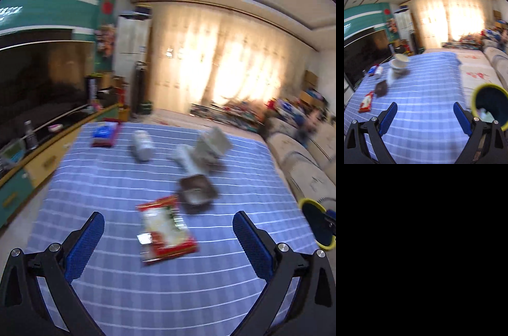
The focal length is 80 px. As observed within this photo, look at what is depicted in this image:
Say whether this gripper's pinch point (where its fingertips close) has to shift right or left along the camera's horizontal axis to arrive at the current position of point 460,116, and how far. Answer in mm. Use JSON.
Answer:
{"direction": "right", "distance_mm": 42}

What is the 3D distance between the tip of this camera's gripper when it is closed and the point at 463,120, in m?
0.071

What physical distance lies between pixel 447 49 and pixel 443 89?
7.295ft

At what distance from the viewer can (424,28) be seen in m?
2.290

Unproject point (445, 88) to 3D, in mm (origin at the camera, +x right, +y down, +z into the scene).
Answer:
(65, 22, 257)

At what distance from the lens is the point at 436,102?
0.221 metres

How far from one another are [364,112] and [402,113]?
0.188 meters

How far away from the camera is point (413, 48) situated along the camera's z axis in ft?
7.763

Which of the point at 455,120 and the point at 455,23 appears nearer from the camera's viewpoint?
the point at 455,120

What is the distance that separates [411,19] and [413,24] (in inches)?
9.67

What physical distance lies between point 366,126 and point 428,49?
2773 mm

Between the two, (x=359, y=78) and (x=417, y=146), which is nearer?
(x=417, y=146)

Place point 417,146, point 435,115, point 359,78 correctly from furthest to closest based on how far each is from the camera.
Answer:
point 359,78 → point 435,115 → point 417,146

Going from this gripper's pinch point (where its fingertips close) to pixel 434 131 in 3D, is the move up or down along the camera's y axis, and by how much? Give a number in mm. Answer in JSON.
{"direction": "down", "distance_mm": 81}

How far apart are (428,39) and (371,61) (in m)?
2.044

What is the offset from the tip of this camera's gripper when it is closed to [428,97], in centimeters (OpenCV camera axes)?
(0.9, 1.1, 11.4)

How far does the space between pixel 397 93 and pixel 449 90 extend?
18.8 cm

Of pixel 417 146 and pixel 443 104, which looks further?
pixel 443 104

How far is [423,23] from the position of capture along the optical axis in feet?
7.139

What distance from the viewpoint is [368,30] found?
3.880ft

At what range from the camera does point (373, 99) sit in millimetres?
278

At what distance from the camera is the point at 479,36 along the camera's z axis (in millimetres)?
1759

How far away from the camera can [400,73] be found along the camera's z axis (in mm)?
376

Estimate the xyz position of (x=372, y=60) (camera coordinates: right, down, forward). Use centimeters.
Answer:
(-124.7, -51.8, 146.2)

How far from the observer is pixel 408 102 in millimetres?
242

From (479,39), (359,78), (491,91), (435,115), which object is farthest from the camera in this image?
(479,39)

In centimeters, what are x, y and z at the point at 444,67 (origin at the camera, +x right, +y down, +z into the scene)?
(8.7, -6.9, 35.6)
